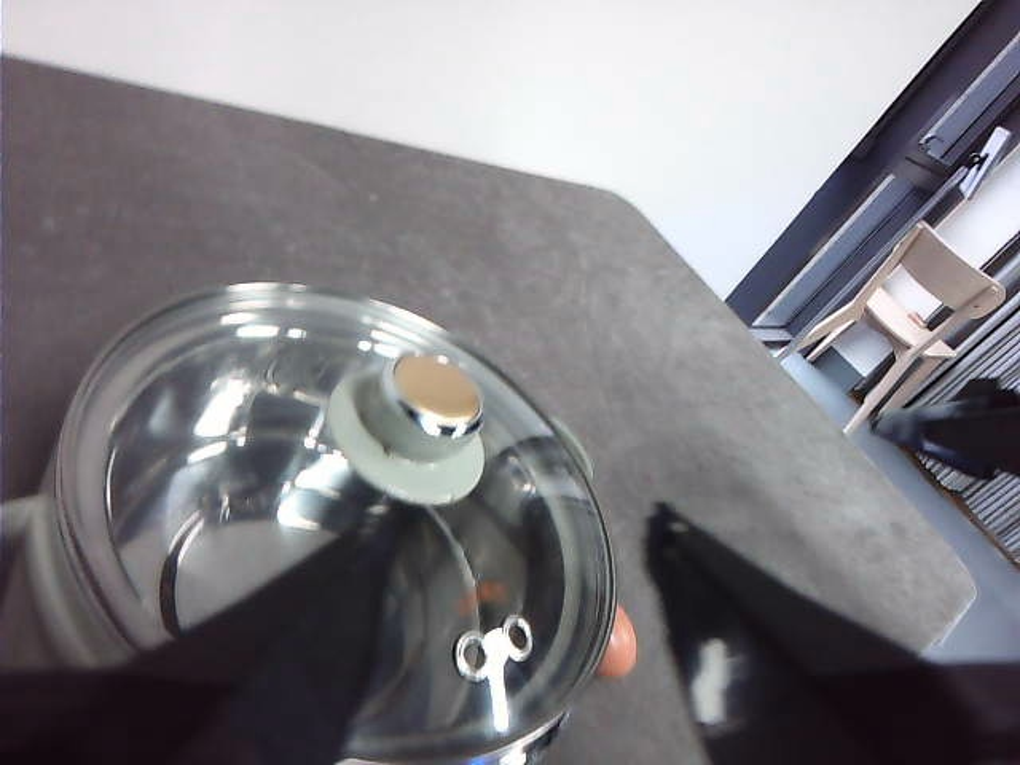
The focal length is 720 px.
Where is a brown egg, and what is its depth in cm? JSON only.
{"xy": [622, 652], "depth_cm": 45.2}
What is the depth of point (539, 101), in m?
0.920
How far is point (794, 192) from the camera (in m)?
1.452
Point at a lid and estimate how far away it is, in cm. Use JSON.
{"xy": [260, 415], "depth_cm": 36.7}
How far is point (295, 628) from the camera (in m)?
0.089
